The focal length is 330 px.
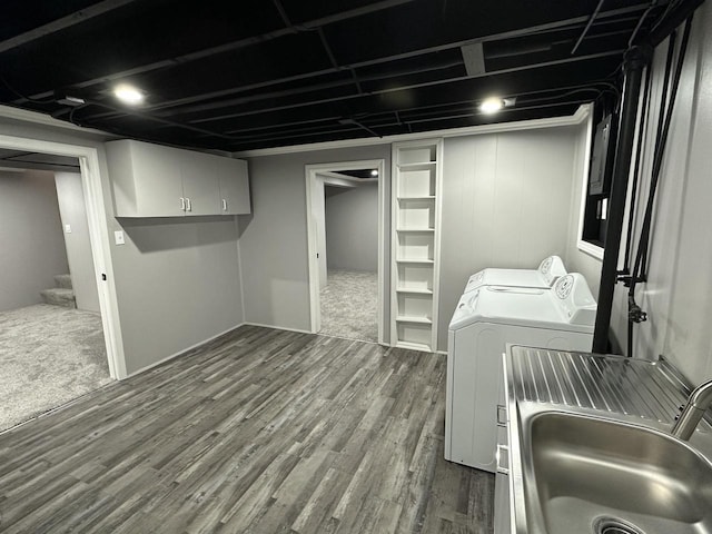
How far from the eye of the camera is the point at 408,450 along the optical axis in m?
2.20

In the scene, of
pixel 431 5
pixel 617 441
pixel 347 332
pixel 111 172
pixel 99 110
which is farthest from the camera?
pixel 347 332

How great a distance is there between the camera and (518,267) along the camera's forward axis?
324 cm

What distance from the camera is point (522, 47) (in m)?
1.63

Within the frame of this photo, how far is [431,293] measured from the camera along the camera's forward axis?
3.65 meters

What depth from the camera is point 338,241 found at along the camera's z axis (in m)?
8.87

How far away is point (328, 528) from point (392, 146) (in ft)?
10.5

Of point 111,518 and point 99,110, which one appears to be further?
point 99,110

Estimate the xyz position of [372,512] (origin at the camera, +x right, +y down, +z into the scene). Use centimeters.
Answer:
(8, 129, 175)

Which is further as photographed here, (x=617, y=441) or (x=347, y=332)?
(x=347, y=332)

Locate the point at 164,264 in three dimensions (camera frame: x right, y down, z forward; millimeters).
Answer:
(-2042, -30, 3539)

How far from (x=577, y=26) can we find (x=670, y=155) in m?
0.68

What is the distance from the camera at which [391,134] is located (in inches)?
133

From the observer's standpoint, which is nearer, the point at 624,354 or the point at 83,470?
the point at 624,354

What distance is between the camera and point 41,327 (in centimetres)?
460

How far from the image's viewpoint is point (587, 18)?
4.33ft

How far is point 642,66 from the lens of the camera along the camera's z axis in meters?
1.38

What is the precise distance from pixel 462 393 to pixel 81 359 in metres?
3.95

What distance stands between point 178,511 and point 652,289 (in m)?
2.52

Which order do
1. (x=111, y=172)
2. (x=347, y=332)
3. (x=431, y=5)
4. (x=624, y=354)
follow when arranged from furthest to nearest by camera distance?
(x=347, y=332) → (x=111, y=172) → (x=624, y=354) → (x=431, y=5)

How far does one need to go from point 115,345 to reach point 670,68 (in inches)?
166

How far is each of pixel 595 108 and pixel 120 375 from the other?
4.59 metres

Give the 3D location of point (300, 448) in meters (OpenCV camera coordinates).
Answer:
(-0.37, 1.22, 2.22)
